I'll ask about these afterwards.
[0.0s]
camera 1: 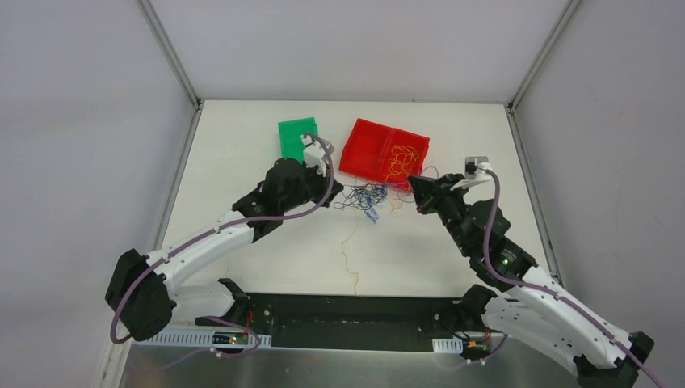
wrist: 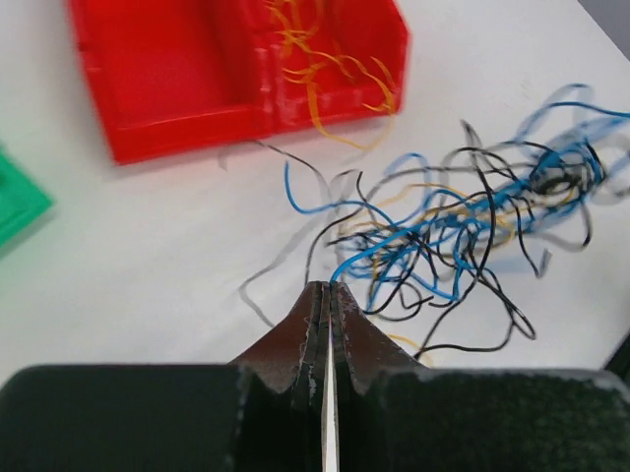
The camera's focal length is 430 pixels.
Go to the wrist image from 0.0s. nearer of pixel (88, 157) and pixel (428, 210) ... Pixel (88, 157)
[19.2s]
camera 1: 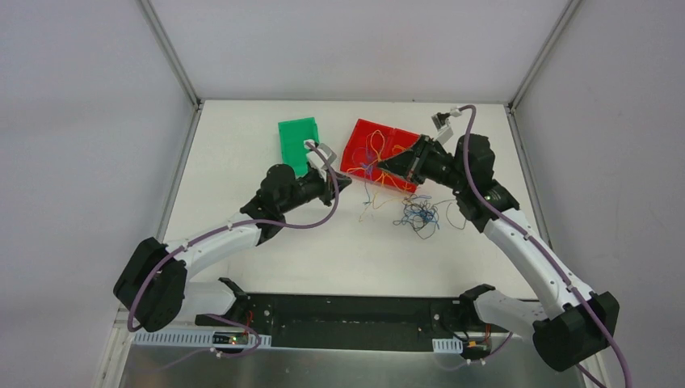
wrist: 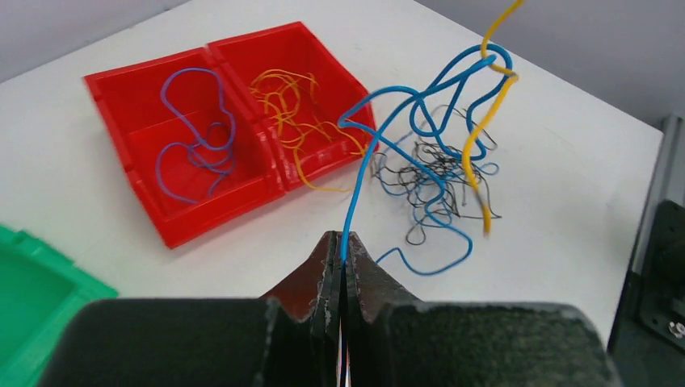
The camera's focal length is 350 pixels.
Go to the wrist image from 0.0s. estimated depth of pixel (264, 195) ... 0.356 metres
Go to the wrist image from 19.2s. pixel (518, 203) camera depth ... 0.420 metres
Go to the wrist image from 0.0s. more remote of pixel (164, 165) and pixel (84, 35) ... Pixel (164, 165)
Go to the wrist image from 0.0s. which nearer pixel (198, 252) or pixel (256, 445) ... Pixel (256, 445)
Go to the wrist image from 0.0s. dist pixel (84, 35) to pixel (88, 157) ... 0.093 metres
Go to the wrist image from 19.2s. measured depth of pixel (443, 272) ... 0.360 metres
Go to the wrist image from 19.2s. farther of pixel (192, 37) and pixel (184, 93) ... Pixel (192, 37)
